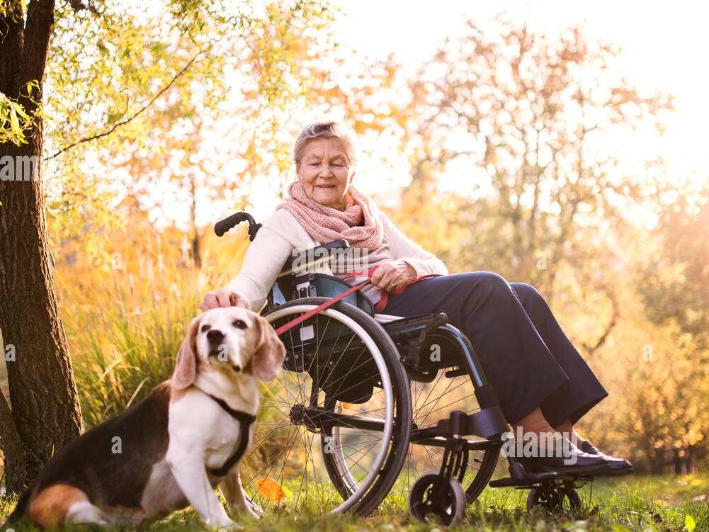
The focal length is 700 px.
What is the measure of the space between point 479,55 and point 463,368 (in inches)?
374

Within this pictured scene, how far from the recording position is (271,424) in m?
5.03

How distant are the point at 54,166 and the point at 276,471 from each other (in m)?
2.80

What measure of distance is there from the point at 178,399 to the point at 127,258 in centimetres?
527

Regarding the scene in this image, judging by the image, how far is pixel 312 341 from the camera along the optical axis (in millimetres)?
2738

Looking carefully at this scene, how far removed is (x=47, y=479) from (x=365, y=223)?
169 cm

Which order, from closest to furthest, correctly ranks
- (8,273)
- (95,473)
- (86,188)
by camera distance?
(95,473) < (8,273) < (86,188)

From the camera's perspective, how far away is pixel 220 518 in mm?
2119

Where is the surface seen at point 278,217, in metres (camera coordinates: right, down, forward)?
(-0.32, -0.21, 2.97)

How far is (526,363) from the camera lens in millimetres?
2585

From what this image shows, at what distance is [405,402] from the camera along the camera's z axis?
92.0 inches

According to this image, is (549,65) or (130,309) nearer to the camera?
(130,309)

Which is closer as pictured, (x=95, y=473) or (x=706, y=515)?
(x=95, y=473)

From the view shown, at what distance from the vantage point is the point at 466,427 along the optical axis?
2418 mm

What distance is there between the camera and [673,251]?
719 centimetres

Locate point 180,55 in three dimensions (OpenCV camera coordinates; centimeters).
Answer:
(-163, -198, 666)

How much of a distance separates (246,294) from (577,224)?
29.5ft

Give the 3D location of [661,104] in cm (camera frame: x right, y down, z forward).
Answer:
(459, -241, 1081)

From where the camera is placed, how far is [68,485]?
216cm

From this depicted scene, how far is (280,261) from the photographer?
9.34 ft

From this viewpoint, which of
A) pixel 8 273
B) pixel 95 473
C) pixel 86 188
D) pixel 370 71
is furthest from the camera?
pixel 370 71

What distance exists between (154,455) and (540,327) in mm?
1551

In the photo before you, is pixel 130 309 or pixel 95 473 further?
pixel 130 309
